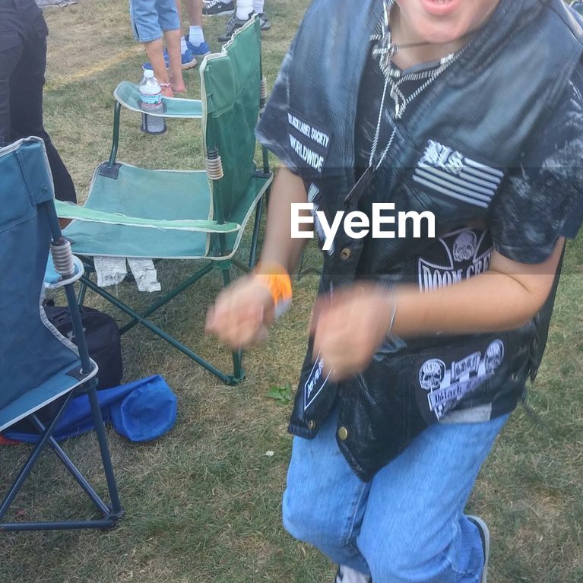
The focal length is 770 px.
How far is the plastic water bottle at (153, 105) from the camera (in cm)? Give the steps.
Endpoints: (149, 67), (154, 135)
Real size ≈ 35.4 cm
Size in the image = sqrt((154 - 149)^2 + (135 - 67)^2) = 68 px
Depth = focal length * real size / size in the image = 770 * 35.4 / 68 = 400.9 cm
